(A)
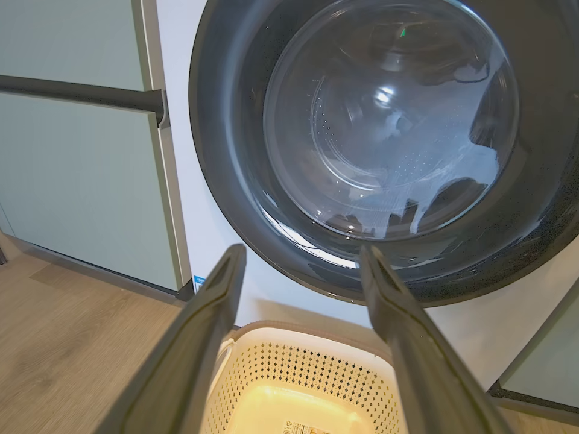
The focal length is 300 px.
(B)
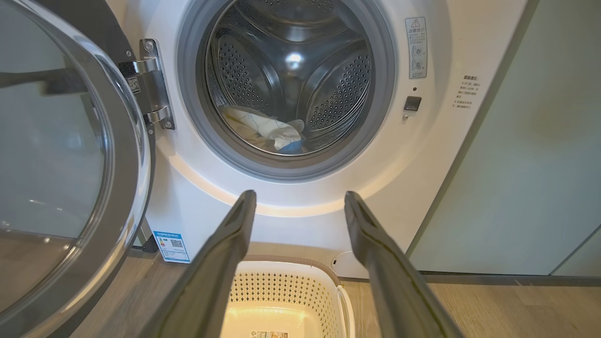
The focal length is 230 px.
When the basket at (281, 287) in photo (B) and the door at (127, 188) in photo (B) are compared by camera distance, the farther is the basket.
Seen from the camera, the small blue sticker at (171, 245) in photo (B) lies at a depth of 0.56 meters.
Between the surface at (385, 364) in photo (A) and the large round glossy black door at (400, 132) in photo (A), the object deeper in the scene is the surface at (385, 364) in photo (A).
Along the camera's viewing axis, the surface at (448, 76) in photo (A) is 0.30 meters out.
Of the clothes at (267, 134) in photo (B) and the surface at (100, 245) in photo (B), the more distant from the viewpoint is the clothes at (267, 134) in photo (B).
